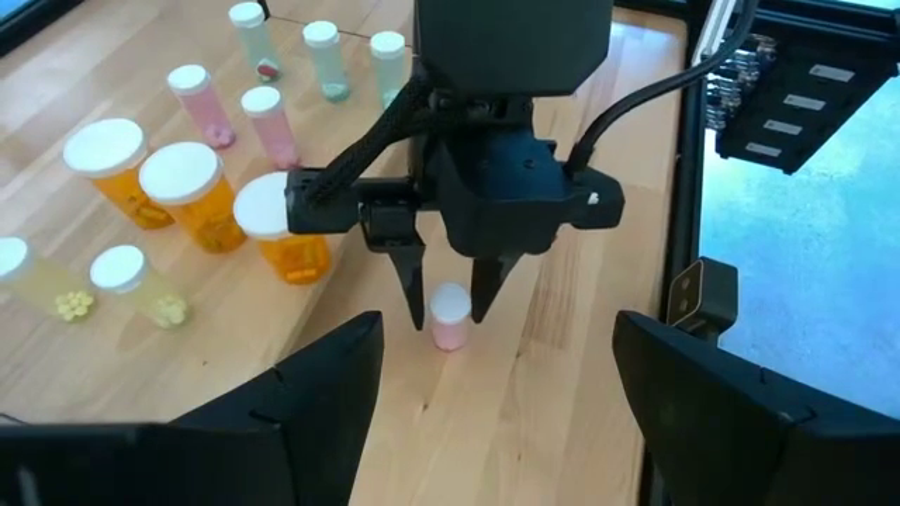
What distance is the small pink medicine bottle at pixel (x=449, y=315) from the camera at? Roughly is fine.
Roughly 28 cm

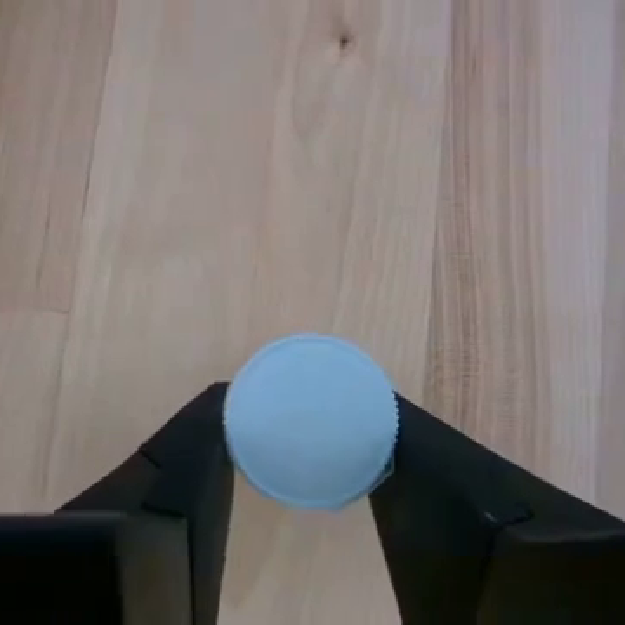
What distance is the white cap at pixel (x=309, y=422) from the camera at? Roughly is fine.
Roughly 9 cm

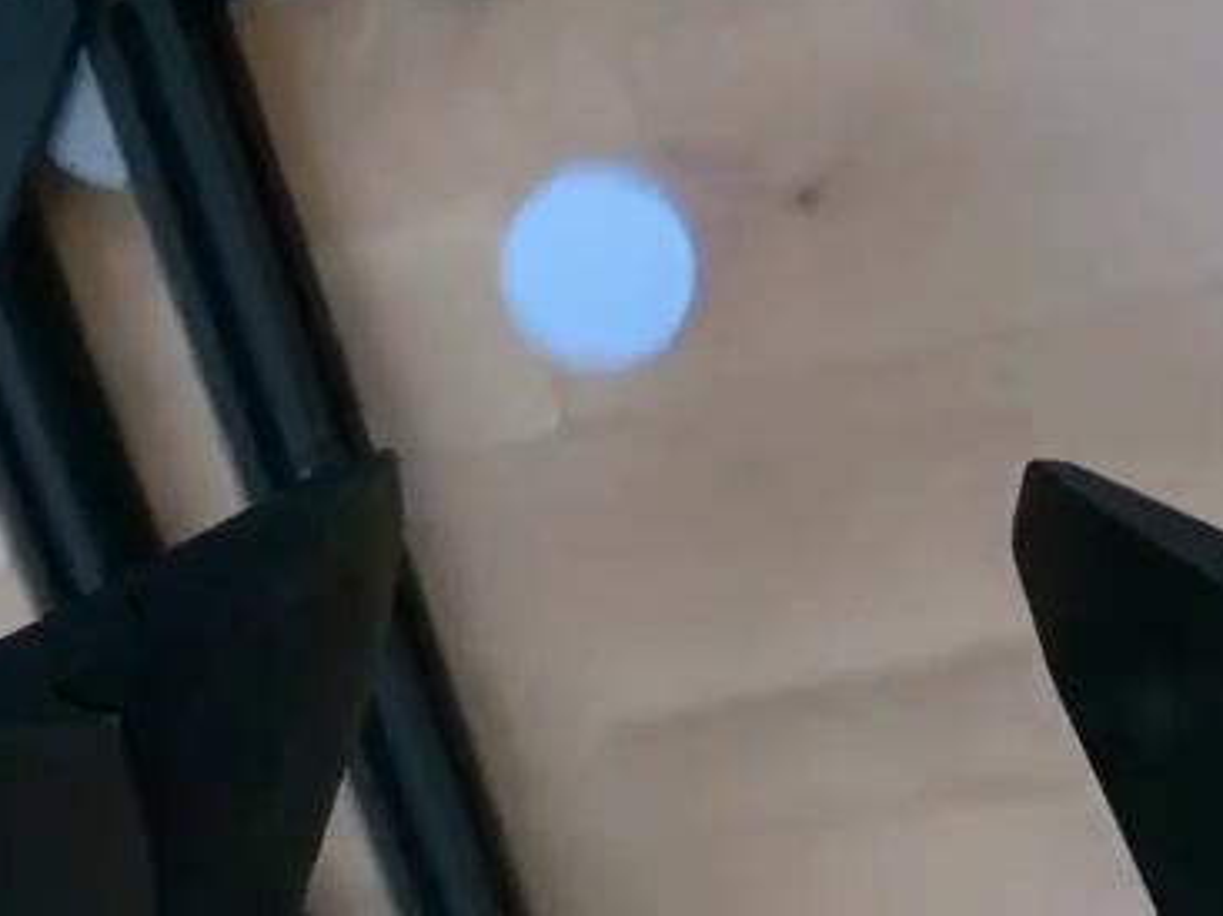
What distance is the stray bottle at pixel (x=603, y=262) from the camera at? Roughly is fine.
Roughly 14 cm

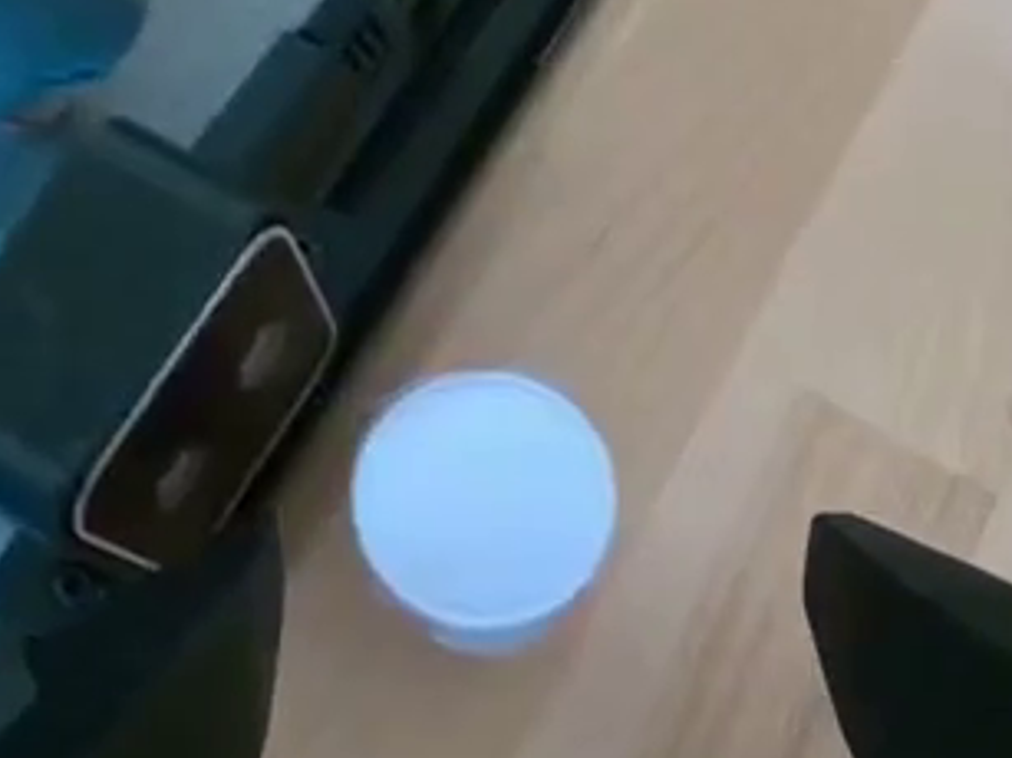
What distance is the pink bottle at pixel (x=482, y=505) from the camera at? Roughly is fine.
Roughly 11 cm

